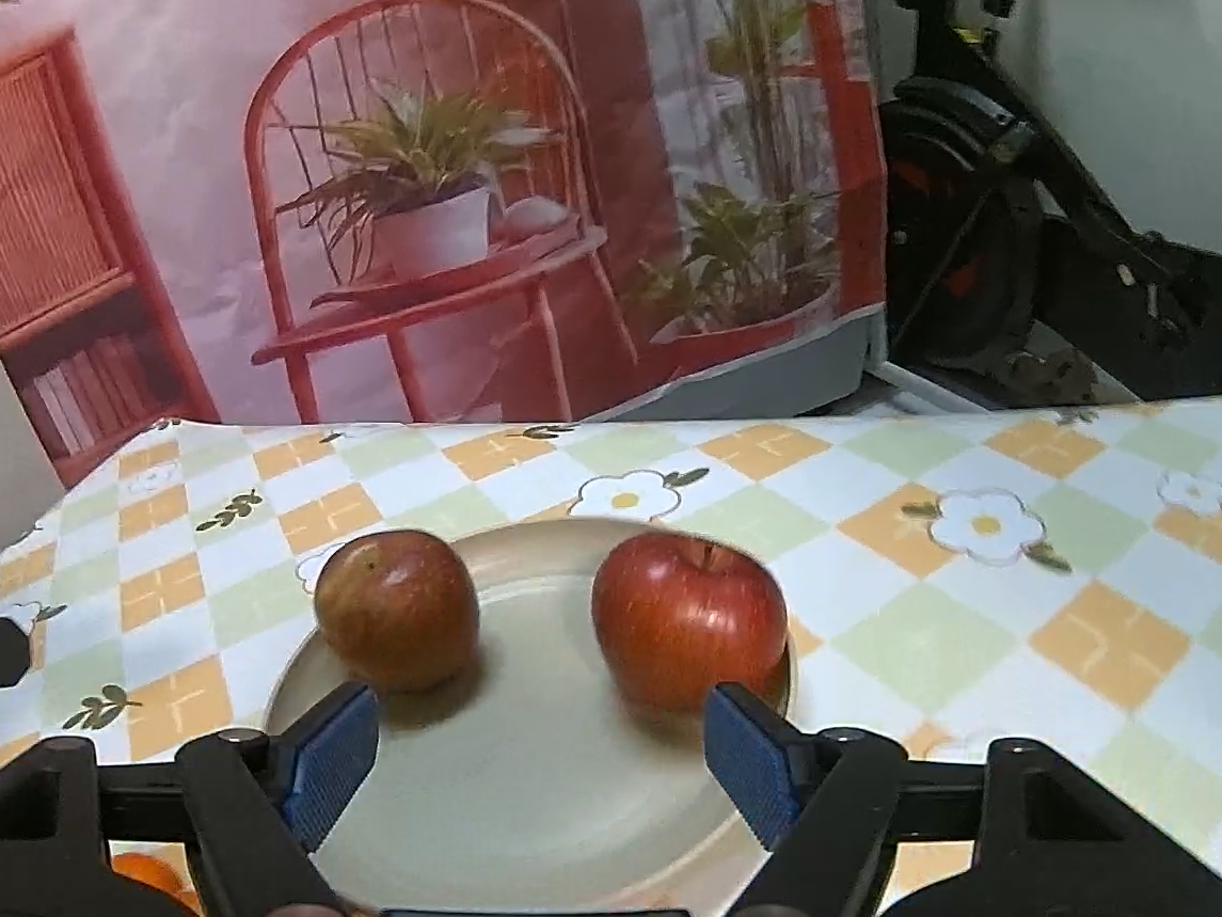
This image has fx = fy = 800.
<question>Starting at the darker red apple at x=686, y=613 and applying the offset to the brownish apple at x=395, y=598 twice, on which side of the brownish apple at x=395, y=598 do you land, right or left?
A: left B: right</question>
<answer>A</answer>
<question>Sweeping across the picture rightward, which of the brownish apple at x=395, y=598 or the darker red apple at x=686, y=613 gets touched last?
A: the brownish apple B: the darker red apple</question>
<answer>B</answer>
